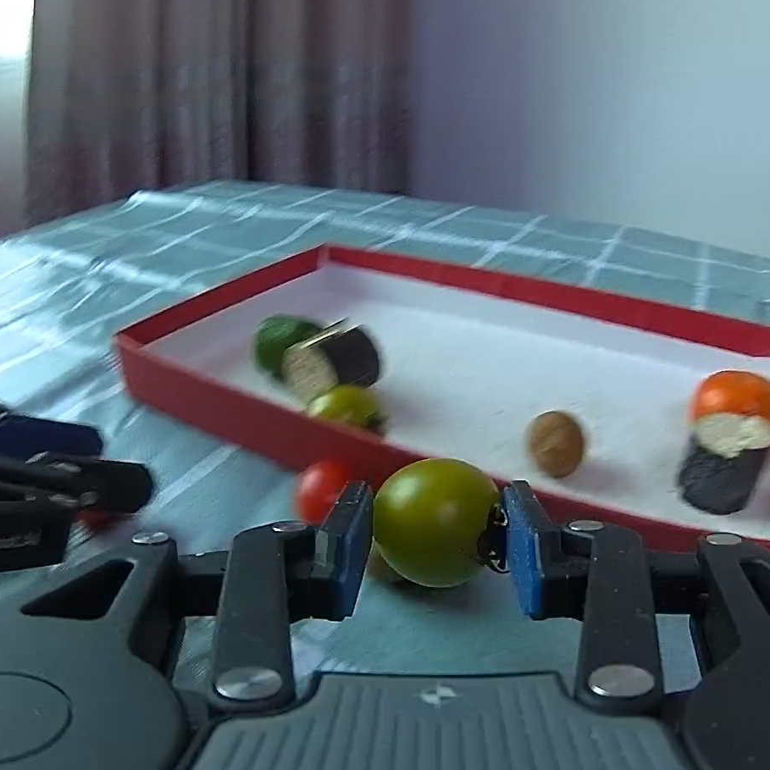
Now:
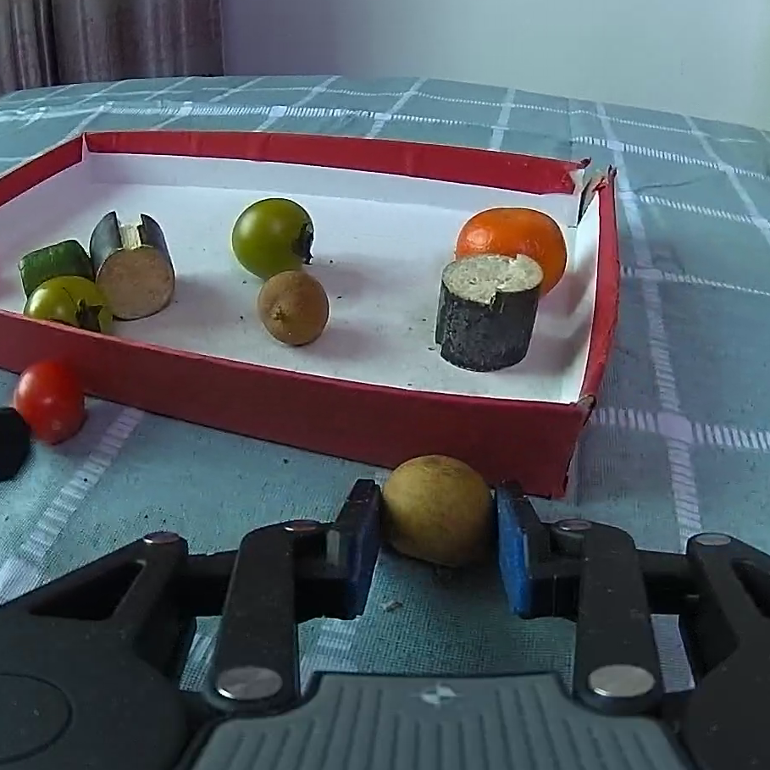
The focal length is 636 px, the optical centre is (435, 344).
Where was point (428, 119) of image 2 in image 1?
[637, 271]
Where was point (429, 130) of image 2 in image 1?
[639, 281]
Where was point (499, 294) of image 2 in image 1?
[743, 450]
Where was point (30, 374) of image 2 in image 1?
[317, 472]
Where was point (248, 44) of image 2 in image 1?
[435, 163]
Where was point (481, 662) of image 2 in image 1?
hidden
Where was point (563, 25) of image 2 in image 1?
[741, 176]
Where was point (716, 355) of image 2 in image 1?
out of view
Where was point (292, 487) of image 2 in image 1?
hidden
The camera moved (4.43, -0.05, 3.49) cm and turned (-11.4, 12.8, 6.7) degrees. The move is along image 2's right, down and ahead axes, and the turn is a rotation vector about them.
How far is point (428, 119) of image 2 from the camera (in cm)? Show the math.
In image 1: (637, 271)
Lens distortion: too large to triangulate
Depth by eye ≈ 47.8 cm
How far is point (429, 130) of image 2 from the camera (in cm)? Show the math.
In image 1: (639, 281)
Lens distortion: too large to triangulate
Depth by eye ≈ 46.0 cm
